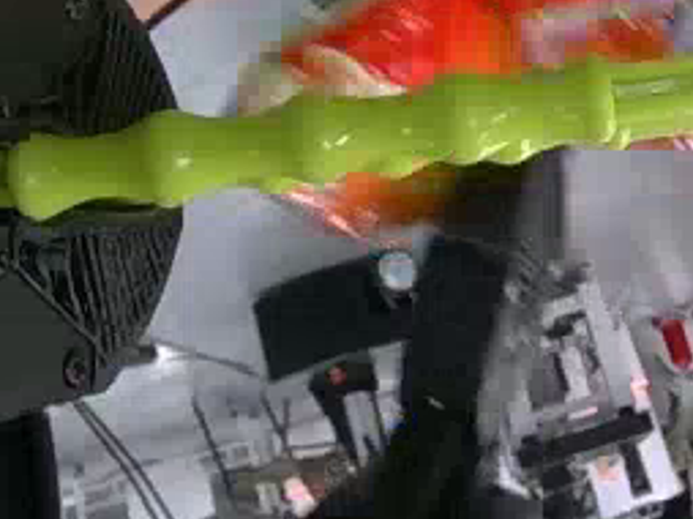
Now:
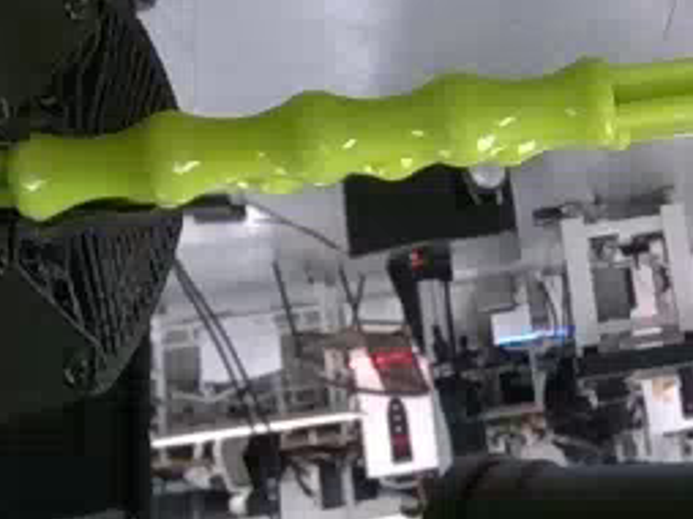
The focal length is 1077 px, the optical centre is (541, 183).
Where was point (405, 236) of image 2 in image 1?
[323, 352]
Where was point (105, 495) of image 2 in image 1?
out of view
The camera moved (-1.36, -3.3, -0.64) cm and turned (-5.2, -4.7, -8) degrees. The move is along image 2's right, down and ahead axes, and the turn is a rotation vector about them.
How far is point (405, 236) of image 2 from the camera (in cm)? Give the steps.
Same point in image 1: (323, 352)
Lens distortion: small
Corrected for the turn = (323, 352) rotated by (5.2, 4.7, 8) degrees = (401, 227)
Disparity in y = 227 − 236 = -9 px, too small to triangulate
Depth ≈ 348.1 cm
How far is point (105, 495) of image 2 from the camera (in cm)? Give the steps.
Same point in image 1: out of view, so can't triangulate
Depth ≈ 118.8 cm
